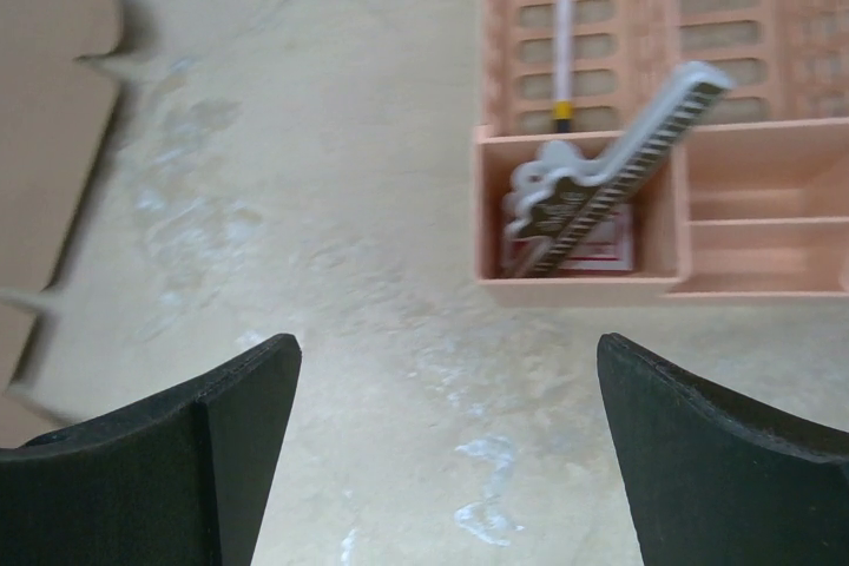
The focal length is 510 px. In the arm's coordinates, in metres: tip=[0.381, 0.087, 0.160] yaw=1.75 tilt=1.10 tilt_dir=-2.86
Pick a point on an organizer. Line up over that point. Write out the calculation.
Organizer: pixel (797, 197)
Going straight down, the gripper lands at: (504, 367)
Error right in the image ≈ 0.156 m
Error up in the image ≈ 0.083 m
Image right, in the arm's axes = (cos(yaw), sin(yaw)) = (cos(1.75), sin(1.75)) = (-0.178, 0.984)
Image up, in the arm's axes = (-sin(yaw), cos(yaw)) = (-0.984, -0.178)
Move = error right × image right + error up × image up = 0.156 × (-0.178, 0.984) + 0.083 × (-0.984, -0.178) = (-0.109, 0.139) m
New position = tip + move = (0.381, 0.087) + (-0.109, 0.139) = (0.272, 0.226) m
Distance to move = √((-0.109)² + 0.139²) = 0.177 m
Lined up before the move (within 0.02 m)? 0.177 ≥ 0.02, so no
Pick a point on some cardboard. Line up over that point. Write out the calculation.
Cardboard: pixel (27, 99)
Going straight down, the gripper lands at: (504, 367)
Error right in the image ≈ -0.354 m
Error up in the image ≈ 0.204 m
Image right, in the arm's axes = (cos(yaw), sin(yaw)) = (cos(1.75), sin(1.75)) = (-0.178, 0.984)
Image up, in the arm's axes = (-sin(yaw), cos(yaw)) = (-0.984, -0.178)
Move = error right × image right + error up × image up = -0.354 × (-0.178, 0.984) + 0.204 × (-0.984, -0.178) = (-0.138, -0.385) m
New position = tip + move = (0.381, 0.087) + (-0.138, -0.385) = (0.243, -0.298) m
Distance to move = √((-0.138)² + (-0.385)²) = 0.409 m
Lined up before the move (within 0.02 m)? 0.409 ≥ 0.02, so no
